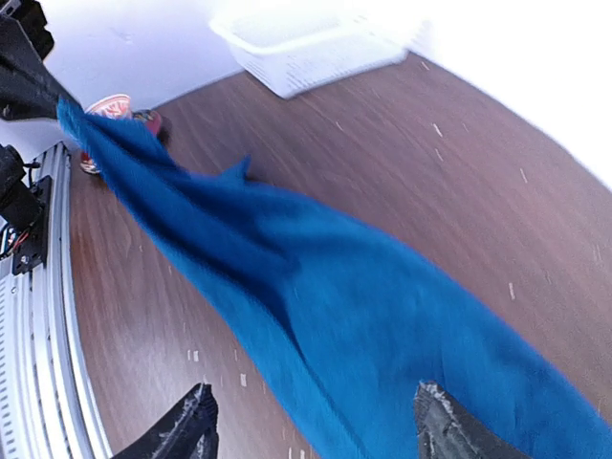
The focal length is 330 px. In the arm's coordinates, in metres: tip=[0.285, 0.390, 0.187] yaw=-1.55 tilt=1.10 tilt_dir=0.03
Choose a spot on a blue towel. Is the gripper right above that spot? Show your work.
Blue towel: pixel (345, 319)
Where the gripper would land: (323, 430)
Offset right in the image: about 0.022 m
Offset up in the image: about 0.096 m
Image right, in the arm's axes = (cos(yaw), sin(yaw)) = (cos(-1.55), sin(-1.55)) = (0.021, -1.000)
Image up, in the arm's axes = (-sin(yaw), cos(yaw)) = (1.000, 0.021)
Move = offset right * image right + offset up * image up = 0.022 * (0.021, -1.000) + 0.096 * (1.000, 0.021) = (0.096, -0.020) m
Target = tip + move = (0.285, 0.390) + (0.096, -0.020) = (0.381, 0.370) m
Length of the move = sqrt(0.096^2 + (-0.020)^2) = 0.098 m
Lined up (within 0.02 m)? 0.098 >= 0.02, so no
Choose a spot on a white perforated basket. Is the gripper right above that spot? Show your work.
White perforated basket: pixel (298, 48)
Where the gripper would land: (323, 430)
Offset right in the image: about -0.016 m
Offset up in the image: about 0.430 m
Image right, in the arm's axes = (cos(yaw), sin(yaw)) = (cos(-1.55), sin(-1.55)) = (0.021, -1.000)
Image up, in the arm's axes = (-sin(yaw), cos(yaw)) = (1.000, 0.021)
Move = offset right * image right + offset up * image up = -0.016 * (0.021, -1.000) + 0.430 * (1.000, 0.021) = (0.430, 0.025) m
Target = tip + move = (0.285, 0.390) + (0.430, 0.025) = (0.715, 0.415) m
Length of the move = sqrt(0.430^2 + 0.025^2) = 0.431 m
Lined up (within 0.02 m)? 0.431 >= 0.02, so no
